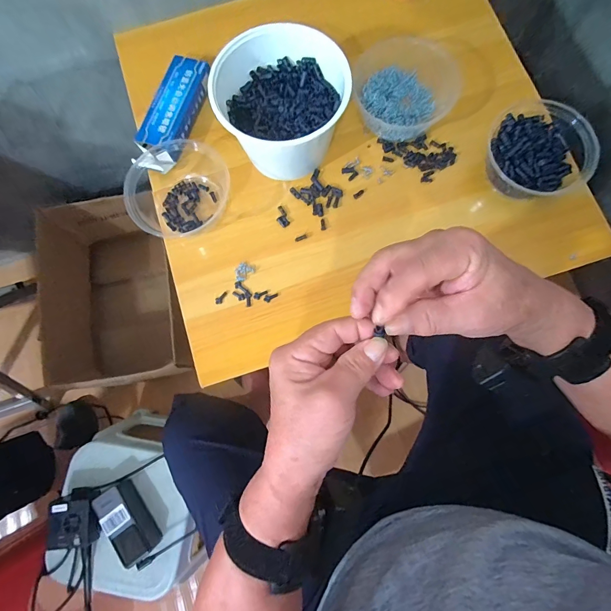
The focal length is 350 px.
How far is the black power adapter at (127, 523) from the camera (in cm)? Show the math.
Edge pixels: (107, 489), (147, 556)
True size ~ 13.9 cm
Apparent size = sqrt((147 - 107)**2 + (556 - 489)**2) = 78 px
Depth = focal length * true size / apparent size = 350 * 13.9 / 78 = 62.4 cm
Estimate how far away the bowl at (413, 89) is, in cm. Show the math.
Edge pixels: (353, 88), (461, 88)
True size ~ 15.1 cm
Apparent size = 461 - 353 = 108 px
Depth = focal length * true size / apparent size = 350 * 15.1 / 108 = 48.9 cm
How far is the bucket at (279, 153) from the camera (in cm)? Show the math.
Edge pixels: (281, 22), (281, 181)
True size ~ 20.9 cm
Apparent size = 181 - 22 = 159 px
Depth = focal length * true size / apparent size = 350 * 20.9 / 159 = 46.0 cm
